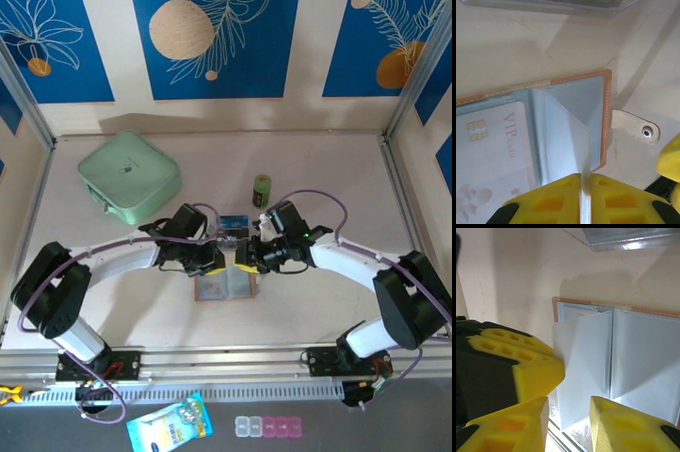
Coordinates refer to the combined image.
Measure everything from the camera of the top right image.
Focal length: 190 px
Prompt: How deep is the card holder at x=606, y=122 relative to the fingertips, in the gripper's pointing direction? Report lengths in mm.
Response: 89

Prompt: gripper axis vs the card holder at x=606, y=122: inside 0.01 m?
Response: no

